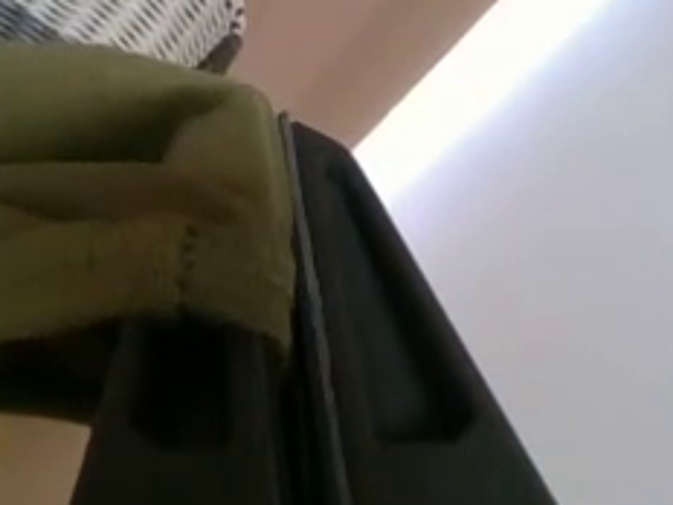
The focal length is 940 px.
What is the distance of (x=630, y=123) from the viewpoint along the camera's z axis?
0.95 metres

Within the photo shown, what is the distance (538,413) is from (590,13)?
410 mm

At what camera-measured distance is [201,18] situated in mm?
771

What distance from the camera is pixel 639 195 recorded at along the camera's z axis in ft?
3.04

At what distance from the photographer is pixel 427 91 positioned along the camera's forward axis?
1170 millimetres

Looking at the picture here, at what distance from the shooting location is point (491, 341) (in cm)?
101.9

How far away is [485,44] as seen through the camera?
1.11 meters

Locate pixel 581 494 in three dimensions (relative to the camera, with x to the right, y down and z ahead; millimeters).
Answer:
(216, 215, 900)

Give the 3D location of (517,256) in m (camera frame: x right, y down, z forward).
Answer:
(0.186, 0.003, 1.022)

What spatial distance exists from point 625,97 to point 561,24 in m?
0.13

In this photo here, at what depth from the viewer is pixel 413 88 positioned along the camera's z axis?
118.0 cm

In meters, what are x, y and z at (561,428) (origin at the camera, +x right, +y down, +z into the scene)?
(0.207, 0.163, 0.937)

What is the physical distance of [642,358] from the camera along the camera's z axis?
34.95 inches

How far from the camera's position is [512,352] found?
3.291ft
